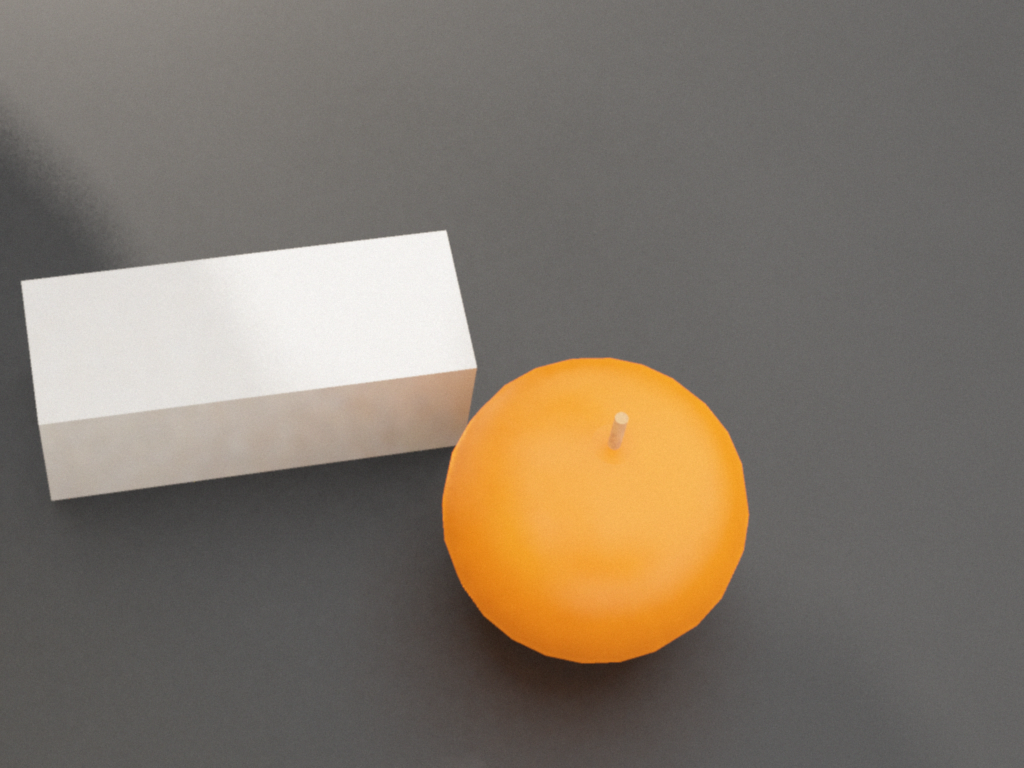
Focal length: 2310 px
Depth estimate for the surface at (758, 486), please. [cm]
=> 49.3
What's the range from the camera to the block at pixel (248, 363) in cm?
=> 45.7
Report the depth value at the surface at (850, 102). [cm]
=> 54.6
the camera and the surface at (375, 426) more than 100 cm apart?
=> no
